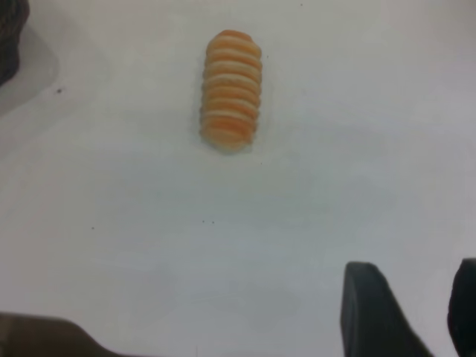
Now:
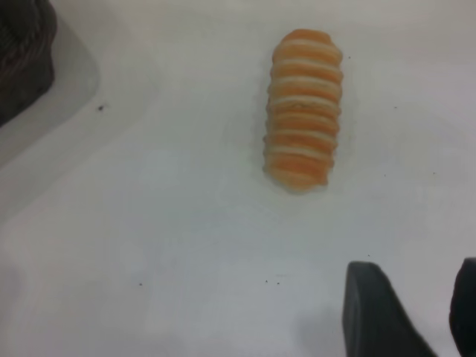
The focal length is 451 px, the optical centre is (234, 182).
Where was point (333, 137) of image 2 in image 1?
[256, 107]
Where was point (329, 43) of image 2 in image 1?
[251, 41]
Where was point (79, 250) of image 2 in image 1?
[38, 202]
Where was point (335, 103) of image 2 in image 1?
[257, 83]
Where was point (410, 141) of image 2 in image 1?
[315, 116]
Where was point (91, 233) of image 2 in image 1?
[49, 188]
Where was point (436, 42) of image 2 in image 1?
[332, 47]
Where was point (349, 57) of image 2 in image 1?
[267, 56]
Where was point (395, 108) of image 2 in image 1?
[303, 92]
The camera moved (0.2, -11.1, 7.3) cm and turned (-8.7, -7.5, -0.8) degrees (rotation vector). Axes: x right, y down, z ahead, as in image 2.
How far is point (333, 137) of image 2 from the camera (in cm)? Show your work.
In image 1: (256, 107)
Lens distortion: small
Without the rotation = (256, 107) rotated by (8.7, 7.5, 0.8) degrees = (320, 33)
Parallax in y = 33 − 137 = -104 px
Pixels from centre = 33 − 182 = -149 px
Depth = (focal length × move down − pixels from centre × move ahead) ÷ parallax = (451 × (-11.1) − (-149) × 7.3) ÷ (-104) = (-5006.1 − (-1087.7)) ÷ (-104) = -3918.4 ÷ (-104) = 37.7 cm
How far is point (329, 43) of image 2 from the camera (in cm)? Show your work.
In image 1: (251, 41)
Lens distortion: small
Without the rotation = (251, 41) rotated by (8.7, 7.5, 0.8) degrees = (316, -41)
Parallax in y = -41 − 43 = -84 px
Pixels from centre = -41 − 182 = -223 px
Depth = (focal length × move down − pixels from centre × move ahead) ÷ parallax = (451 × (-11.1) − (-223) × 7.3) ÷ (-84) = (-5006.1 − (-1627.9)) ÷ (-84) = -3378.2 ÷ (-84) = 40.2 cm
